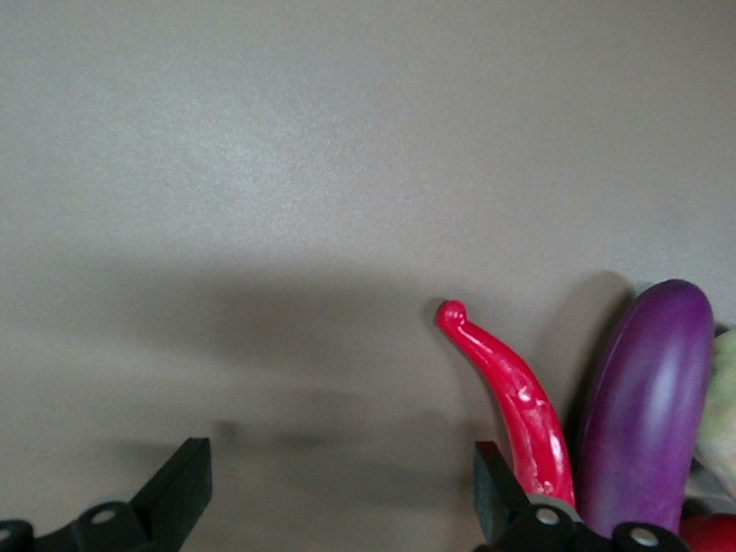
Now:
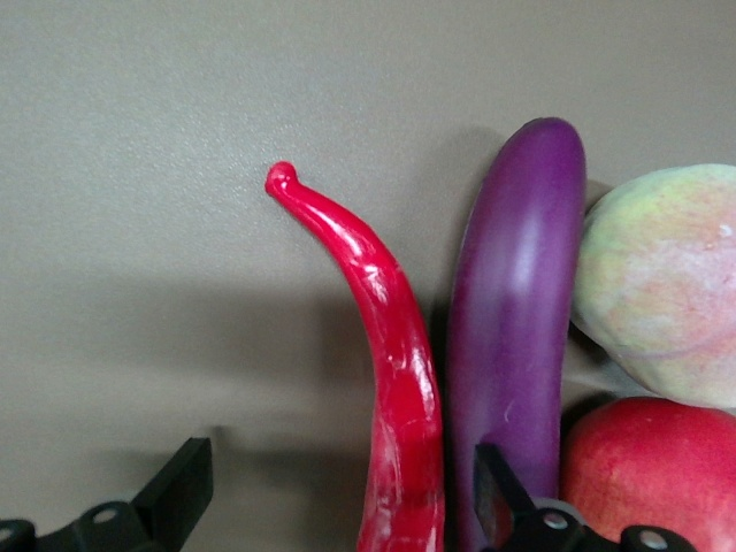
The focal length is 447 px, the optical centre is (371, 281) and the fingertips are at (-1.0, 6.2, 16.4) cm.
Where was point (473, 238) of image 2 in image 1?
[610, 377]
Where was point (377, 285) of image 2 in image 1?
[534, 417]
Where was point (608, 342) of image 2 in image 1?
[724, 476]
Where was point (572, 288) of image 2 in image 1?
[696, 429]
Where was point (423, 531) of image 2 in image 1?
out of view
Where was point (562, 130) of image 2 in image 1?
[696, 295]
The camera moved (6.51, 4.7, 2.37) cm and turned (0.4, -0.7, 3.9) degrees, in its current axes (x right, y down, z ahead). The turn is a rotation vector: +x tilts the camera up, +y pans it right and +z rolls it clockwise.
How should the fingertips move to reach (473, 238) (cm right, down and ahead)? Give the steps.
Same point in image 1: (610, 377)
Lens distortion: small
With the camera's turn undone = (610, 377) rotated by (-0.4, 0.7, -3.9) degrees = (624, 364)
Disparity in x = 624 − 473 = 151 px
Pixels from centre = 624 − 371 = 253 px
Depth = (focal length × move right − pixels from centre × move ahead) ÷ disparity = (447 × 6.51 − 253 × 2.37) ÷ 151 = (2909.97 − 599.61) ÷ 151 = 2310.36 ÷ 151 = 15.3 cm
Right of the camera = (x − centre x) × depth ÷ focal length = (473 − 371) × 15.3 ÷ 447 = 3.5 cm
Down from the camera = (y − centre y) × depth ÷ focal length = (238 − 281) × 15.3 ÷ 447 = -1.5 cm
From the fingertips = (right, down, depth) − fingertips = (3.5, -1.5, 15.3) − (-1.0, 6.2, 16.4) = (4.5, -7.7, -1.1) cm
If I closed now, would that point be between the fingertips? no
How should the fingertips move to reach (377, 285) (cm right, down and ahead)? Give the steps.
Same point in image 1: (534, 417)
Lens distortion: small
With the camera's turn undone = (534, 417) rotated by (-0.4, 0.7, -3.9) degrees = (550, 409)
Disparity in x = 550 − 377 = 173 px
Pixels from centre = 550 − 371 = 179 px
Depth = (focal length × move right − pixels from centre × move ahead) ÷ disparity = (447 × 6.51 − 179 × 2.37) ÷ 173 = (2909.97 − 424.23) ÷ 173 = 2485.74 ÷ 173 = 14.4 cm
Right of the camera = (x − centre x) × depth ÷ focal length = (377 − 371) × 14.4 ÷ 447 = 0.2 cm
Down from the camera = (y − centre y) × depth ÷ focal length = (285 − 281) × 14.4 ÷ 447 = 0.1 cm
From the fingertips = (right, down, depth) − fingertips = (0.2, 0.1, 14.4) − (-1.0, 6.2, 16.4) = (1.2, -6.1, -2.0) cm
If I closed now, would that point be between the fingertips? no
